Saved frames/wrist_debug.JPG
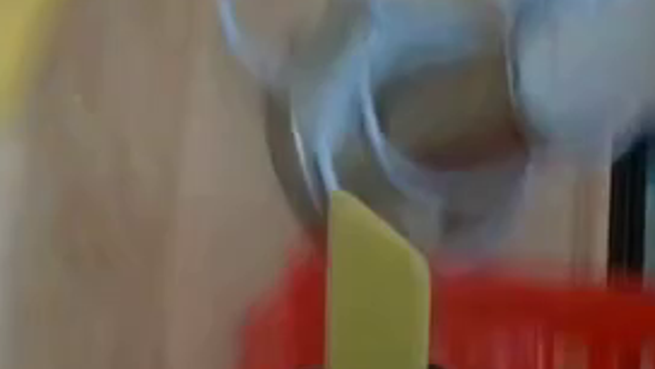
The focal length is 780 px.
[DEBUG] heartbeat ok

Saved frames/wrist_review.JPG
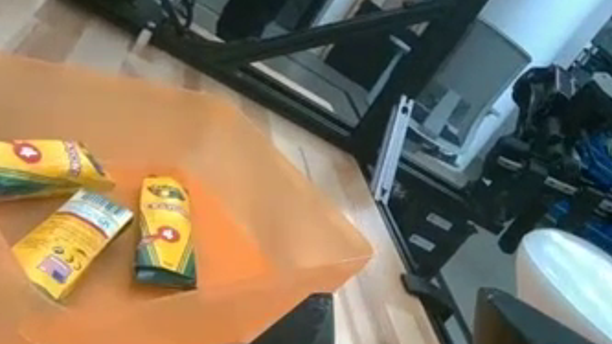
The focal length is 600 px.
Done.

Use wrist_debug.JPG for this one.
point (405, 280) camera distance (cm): 8
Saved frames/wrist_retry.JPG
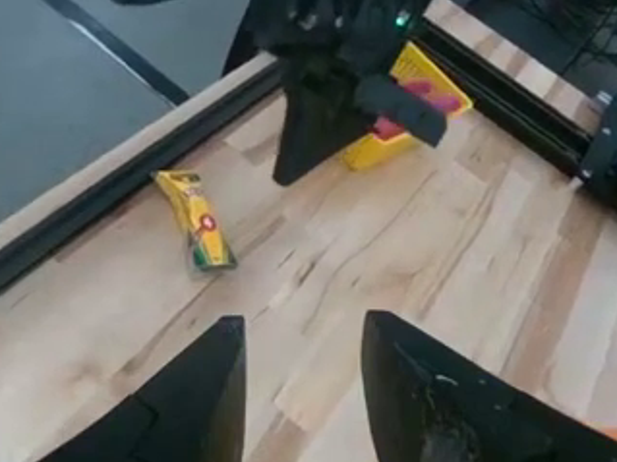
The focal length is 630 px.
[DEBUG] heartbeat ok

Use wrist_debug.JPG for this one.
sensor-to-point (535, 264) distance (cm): 32
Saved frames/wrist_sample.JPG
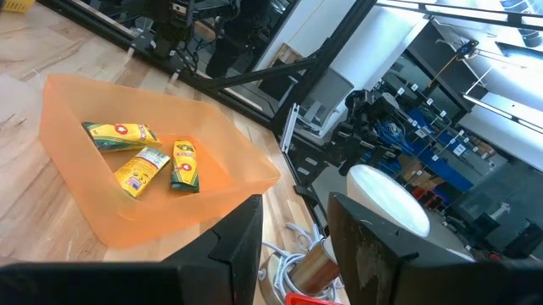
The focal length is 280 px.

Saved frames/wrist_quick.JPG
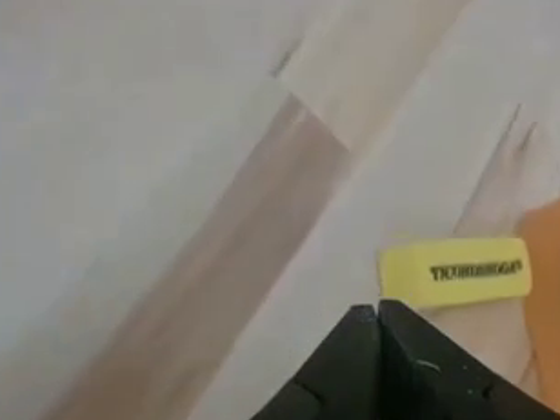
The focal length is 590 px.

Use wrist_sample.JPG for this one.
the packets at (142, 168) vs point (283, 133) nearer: packets at (142, 168)
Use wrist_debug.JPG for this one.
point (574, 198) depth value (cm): 33
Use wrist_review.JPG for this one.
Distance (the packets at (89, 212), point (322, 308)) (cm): 29
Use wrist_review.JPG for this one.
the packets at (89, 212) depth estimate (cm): 35
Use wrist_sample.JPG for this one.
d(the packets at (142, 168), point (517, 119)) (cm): 548
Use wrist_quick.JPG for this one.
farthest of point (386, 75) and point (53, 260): point (386, 75)
